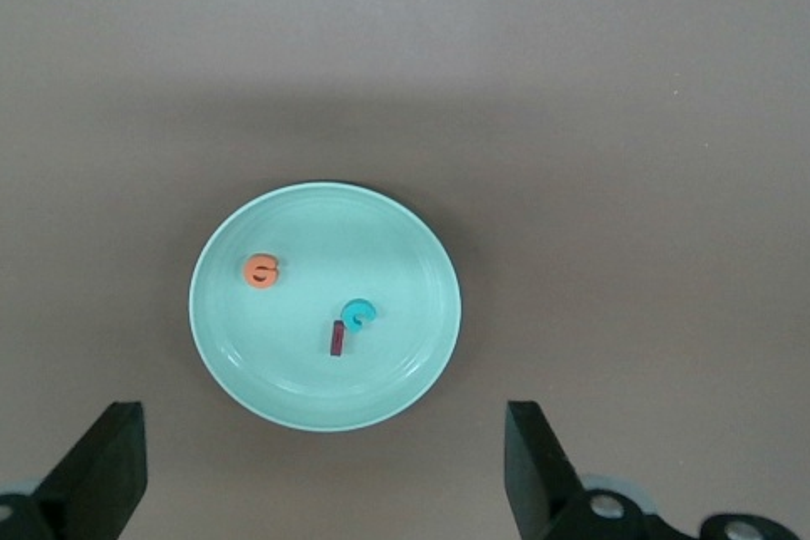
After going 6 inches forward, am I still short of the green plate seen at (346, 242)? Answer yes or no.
yes
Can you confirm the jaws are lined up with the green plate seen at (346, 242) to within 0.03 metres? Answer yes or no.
yes
